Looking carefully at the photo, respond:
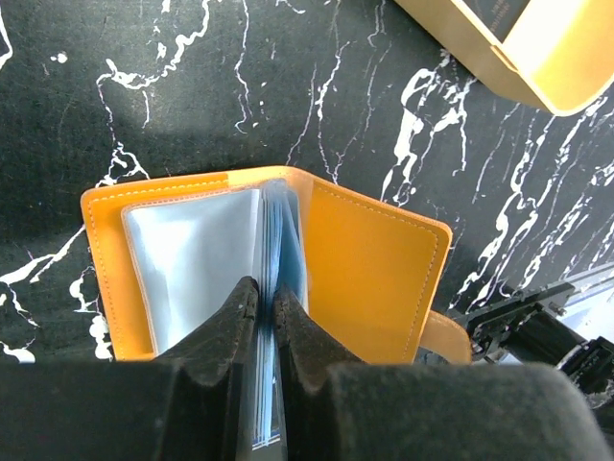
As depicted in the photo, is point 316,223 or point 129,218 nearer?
point 129,218

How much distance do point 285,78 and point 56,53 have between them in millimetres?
85

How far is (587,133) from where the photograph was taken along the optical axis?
0.349 metres

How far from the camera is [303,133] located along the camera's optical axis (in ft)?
0.628

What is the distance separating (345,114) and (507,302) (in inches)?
13.76

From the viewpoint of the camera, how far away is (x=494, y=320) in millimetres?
447

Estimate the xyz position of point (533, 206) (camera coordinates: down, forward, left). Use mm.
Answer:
(-20, 367, -191)

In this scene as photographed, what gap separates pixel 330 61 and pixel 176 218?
0.093 meters

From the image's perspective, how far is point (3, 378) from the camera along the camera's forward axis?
3.0cm

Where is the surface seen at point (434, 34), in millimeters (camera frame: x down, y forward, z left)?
(-87, 189, -56)

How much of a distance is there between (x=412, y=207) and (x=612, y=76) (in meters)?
0.120

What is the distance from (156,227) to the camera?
156mm

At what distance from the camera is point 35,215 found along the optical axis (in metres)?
0.143

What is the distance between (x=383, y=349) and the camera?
7.20 inches

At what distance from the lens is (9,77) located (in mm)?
118

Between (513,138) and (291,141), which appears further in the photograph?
(513,138)

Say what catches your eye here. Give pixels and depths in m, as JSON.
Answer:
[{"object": "card holder", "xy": [371, 259], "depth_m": 0.170}, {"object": "bench", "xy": [17, 96], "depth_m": 0.121}]

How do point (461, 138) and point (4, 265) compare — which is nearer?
point (4, 265)
